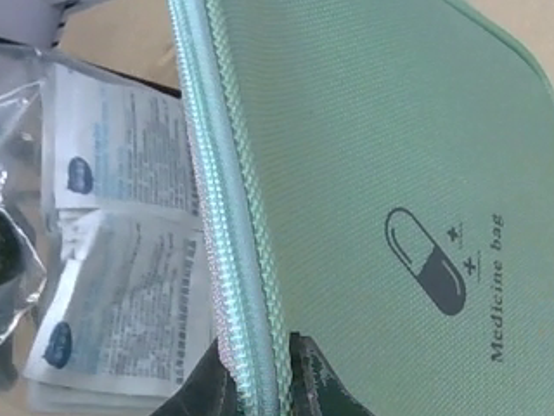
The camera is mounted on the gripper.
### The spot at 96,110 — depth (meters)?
Close to 0.193 m.

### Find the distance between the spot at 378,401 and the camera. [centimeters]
Its depth is about 15.7 cm.

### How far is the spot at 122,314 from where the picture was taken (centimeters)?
It's 17.6 cm away.

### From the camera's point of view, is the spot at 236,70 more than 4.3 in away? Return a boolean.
true

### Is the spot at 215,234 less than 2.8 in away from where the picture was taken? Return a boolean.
false

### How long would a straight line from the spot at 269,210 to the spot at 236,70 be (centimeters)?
About 3.1 cm.

